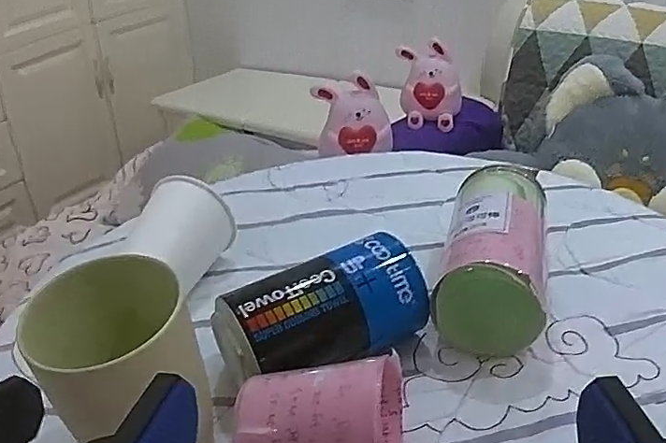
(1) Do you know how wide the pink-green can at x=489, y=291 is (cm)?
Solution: 5.8 centimetres.
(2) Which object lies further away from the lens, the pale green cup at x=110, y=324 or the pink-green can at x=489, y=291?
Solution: The pink-green can.
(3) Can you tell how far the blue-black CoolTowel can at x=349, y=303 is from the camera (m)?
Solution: 0.298 metres.
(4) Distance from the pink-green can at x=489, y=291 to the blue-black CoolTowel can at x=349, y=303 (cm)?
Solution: 7.4 centimetres.
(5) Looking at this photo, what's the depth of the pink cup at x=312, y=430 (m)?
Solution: 0.226 metres.
